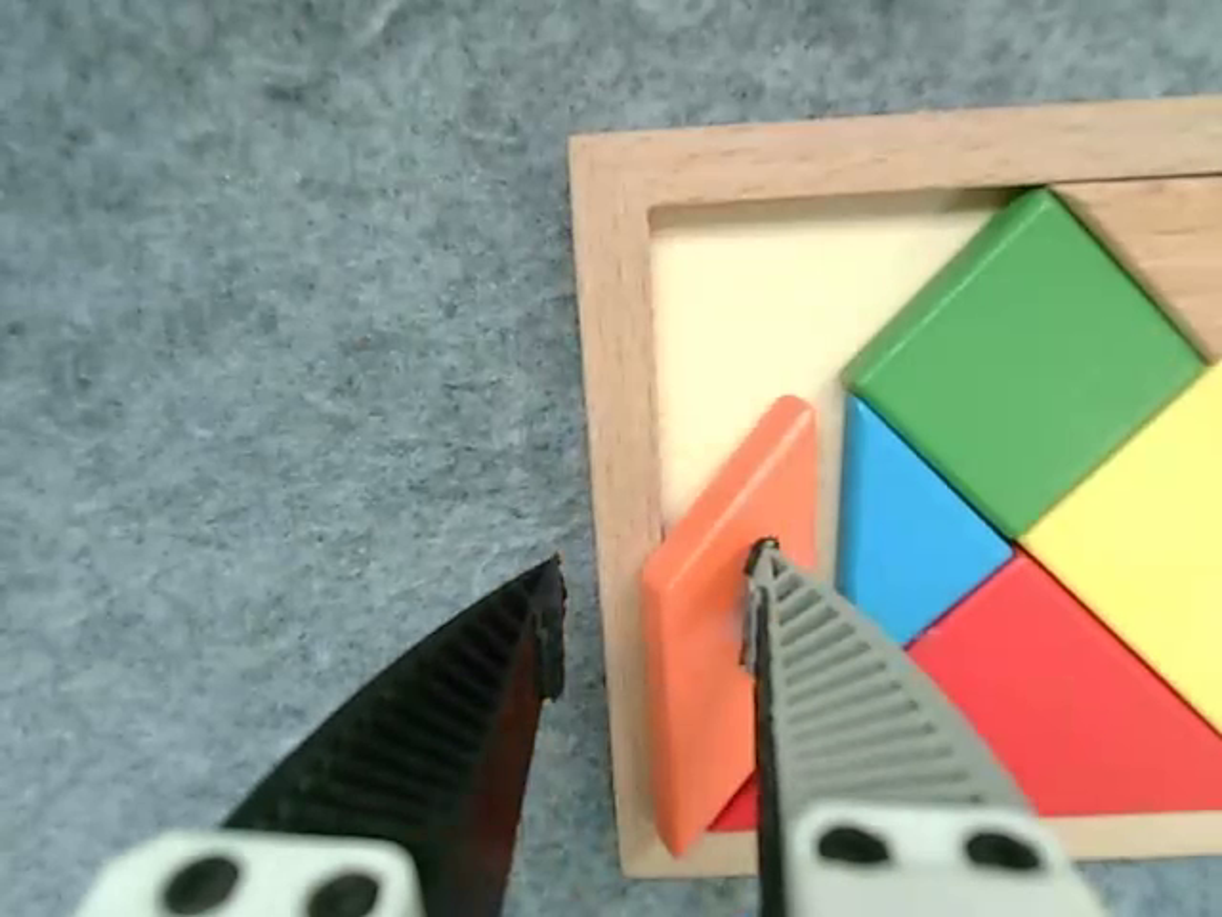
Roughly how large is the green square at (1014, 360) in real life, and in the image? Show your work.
Physical span ≈ 3.6 cm
Edge pixels: (937, 275), (1105, 460)
Span in pixels = √((1105 − 937)² + (460 − 275)²) = 250 px
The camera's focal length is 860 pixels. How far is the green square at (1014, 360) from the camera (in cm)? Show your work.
Distance = focal length × physical span ÷ span in pixels = 860 × 3.6 ÷ 250 = 12.4 cm
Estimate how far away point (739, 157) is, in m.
0.112
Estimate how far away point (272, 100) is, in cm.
11.9
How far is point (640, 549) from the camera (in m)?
0.129
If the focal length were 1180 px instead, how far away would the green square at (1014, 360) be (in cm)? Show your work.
Distance = focal length × physical span ÷ span in pixels = 1180 × 3.6 ÷ 250 = 17.0 cm
